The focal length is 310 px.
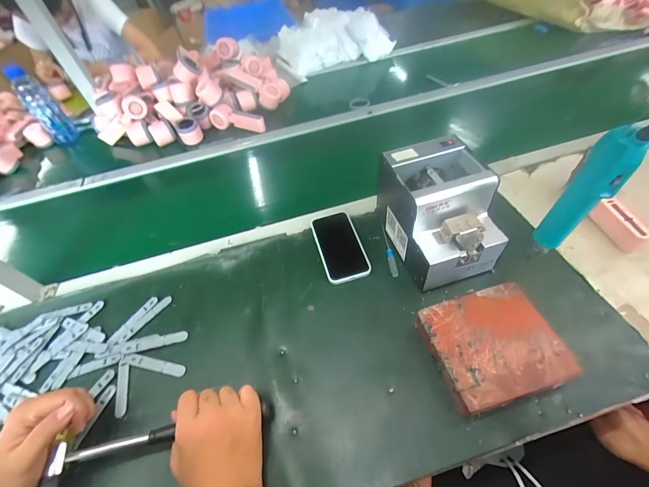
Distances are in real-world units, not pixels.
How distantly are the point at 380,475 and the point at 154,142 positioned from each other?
0.921m

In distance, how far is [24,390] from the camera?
44.5 cm

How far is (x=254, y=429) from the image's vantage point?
35.0cm

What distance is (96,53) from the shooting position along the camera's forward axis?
123.1 centimetres

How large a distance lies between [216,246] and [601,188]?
0.564 meters

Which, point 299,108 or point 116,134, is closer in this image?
point 116,134

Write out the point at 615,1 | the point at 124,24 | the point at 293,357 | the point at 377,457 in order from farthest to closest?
1. the point at 124,24
2. the point at 615,1
3. the point at 293,357
4. the point at 377,457

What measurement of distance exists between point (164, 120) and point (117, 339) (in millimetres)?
629

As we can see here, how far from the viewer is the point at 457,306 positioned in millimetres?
419

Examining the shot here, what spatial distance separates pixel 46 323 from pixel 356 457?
0.531m

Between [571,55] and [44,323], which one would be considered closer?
[44,323]

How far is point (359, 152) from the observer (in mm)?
995

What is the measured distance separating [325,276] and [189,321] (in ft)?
0.751

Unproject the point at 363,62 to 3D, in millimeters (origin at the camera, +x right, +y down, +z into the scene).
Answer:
(139, -653, 1104)

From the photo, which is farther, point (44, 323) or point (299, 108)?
point (299, 108)

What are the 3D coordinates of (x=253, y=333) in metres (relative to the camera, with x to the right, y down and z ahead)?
(-0.109, 0.139, 0.471)

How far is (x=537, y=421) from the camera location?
0.359 m

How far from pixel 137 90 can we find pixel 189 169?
0.320 m

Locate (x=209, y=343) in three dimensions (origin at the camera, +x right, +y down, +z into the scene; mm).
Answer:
(-173, 152, 464)

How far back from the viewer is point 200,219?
1019mm

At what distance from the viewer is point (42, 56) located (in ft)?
3.633

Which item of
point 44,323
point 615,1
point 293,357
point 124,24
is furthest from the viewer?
point 124,24

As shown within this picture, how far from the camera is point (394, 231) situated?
0.508 meters
